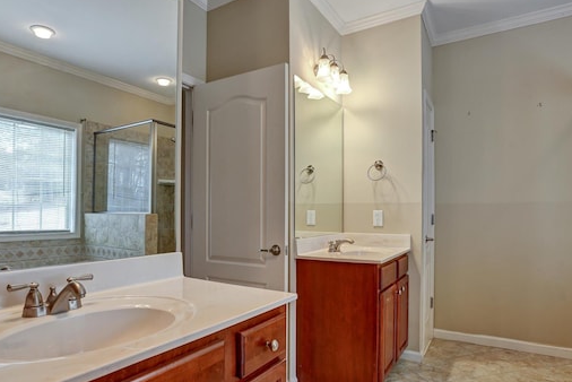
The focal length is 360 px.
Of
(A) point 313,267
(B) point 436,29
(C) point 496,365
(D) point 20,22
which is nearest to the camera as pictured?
(D) point 20,22

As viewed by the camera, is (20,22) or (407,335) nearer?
(20,22)

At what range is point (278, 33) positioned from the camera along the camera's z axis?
2.40 m

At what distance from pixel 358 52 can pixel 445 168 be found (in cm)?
128

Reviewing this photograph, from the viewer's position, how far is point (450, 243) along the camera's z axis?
3274mm

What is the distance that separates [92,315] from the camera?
99 cm

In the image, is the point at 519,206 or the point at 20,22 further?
the point at 519,206

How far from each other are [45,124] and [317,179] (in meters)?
1.82

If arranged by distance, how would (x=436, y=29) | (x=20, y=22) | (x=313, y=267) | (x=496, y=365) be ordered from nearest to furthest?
(x=20, y=22) < (x=313, y=267) < (x=496, y=365) < (x=436, y=29)

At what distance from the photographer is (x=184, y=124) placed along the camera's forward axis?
2579 mm

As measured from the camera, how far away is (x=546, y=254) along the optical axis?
9.76 feet

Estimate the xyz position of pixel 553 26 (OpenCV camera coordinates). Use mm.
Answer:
(2112, -1297, 3054)

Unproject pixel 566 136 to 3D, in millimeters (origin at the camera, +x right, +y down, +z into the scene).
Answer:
(2178, -420, 2962)

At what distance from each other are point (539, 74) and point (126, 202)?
329 centimetres

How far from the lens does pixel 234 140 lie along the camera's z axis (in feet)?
7.75

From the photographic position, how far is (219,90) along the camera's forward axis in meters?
2.44

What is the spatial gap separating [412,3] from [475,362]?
9.00ft

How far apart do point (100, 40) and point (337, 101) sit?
6.67ft

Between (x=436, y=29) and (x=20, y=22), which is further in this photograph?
(x=436, y=29)

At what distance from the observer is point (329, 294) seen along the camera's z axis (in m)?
2.22

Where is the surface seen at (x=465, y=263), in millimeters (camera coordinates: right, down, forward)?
(1556, 641, 3216)

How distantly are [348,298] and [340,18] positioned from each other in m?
2.22

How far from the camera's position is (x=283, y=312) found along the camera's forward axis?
1.21 metres
